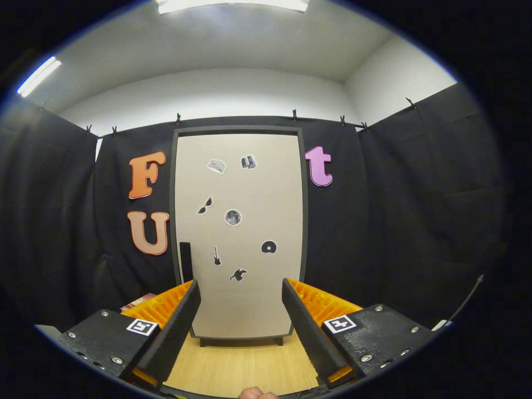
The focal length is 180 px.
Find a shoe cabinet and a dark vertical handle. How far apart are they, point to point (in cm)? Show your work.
Shoe cabinet: pixel (238, 233), depth ≈ 46.6 cm
Dark vertical handle: pixel (185, 260), depth ≈ 45.2 cm
Gap in the image plane ≈ 16.7 cm
Depth gap = 46.6 − 45.2 = 1.4 cm
Straight-line distance = √(gap in the image plane² + depth gap²) = √(16.7² + 1.4²) = 16.8 cm
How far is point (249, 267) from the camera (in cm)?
46.6
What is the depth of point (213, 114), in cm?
109.6
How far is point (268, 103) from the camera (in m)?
1.12
